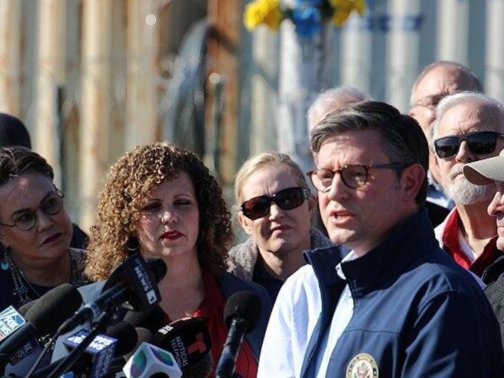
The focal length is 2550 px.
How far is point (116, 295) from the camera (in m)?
6.99
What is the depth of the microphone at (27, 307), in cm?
885.2
